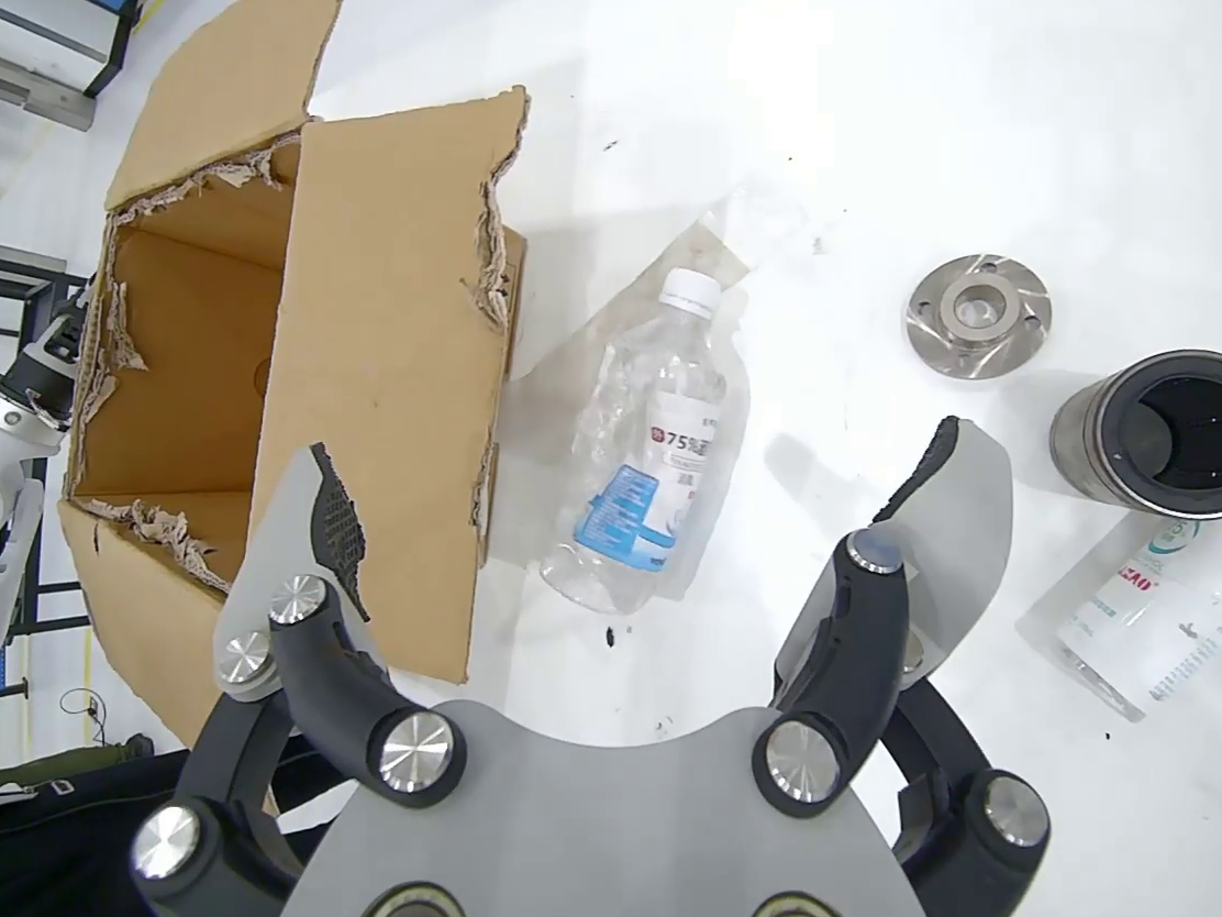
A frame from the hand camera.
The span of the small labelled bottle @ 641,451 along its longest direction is 0.211 m.
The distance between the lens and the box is 0.239 m.
